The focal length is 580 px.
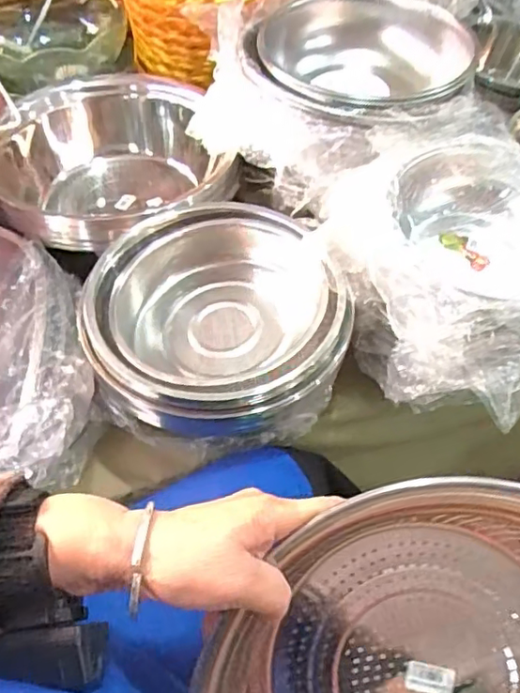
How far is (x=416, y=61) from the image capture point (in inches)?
32.45

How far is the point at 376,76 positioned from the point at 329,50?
0.265 ft

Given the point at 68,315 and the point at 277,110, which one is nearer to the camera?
the point at 68,315

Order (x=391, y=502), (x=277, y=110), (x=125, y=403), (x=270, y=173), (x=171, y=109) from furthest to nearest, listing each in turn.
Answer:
(x=171, y=109) → (x=270, y=173) → (x=277, y=110) → (x=125, y=403) → (x=391, y=502)

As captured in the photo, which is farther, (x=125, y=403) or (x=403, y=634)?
(x=125, y=403)

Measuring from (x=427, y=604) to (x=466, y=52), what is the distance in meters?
0.702

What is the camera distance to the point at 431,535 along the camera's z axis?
1.375 feet

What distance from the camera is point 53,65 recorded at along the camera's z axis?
0.901 metres

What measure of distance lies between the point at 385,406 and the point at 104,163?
540mm

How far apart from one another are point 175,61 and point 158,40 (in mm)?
39

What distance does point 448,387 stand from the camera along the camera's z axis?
55.8 cm

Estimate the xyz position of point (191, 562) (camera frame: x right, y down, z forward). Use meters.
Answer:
(-0.034, 0.108, 0.290)

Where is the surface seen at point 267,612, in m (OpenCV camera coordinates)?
(0.004, 0.139, 0.304)

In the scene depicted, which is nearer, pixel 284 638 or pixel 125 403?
pixel 284 638

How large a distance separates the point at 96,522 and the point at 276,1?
79.1 centimetres

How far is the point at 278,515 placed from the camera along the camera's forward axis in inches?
12.58

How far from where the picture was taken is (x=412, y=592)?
1.366 ft

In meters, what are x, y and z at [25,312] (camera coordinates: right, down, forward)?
(-0.231, -0.034, 0.572)

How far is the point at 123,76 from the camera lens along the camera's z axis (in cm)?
87.5

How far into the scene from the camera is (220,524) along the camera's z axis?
1.001 feet

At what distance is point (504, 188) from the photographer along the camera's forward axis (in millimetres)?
691

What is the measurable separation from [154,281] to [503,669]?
486mm

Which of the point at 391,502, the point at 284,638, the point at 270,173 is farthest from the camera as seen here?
the point at 270,173
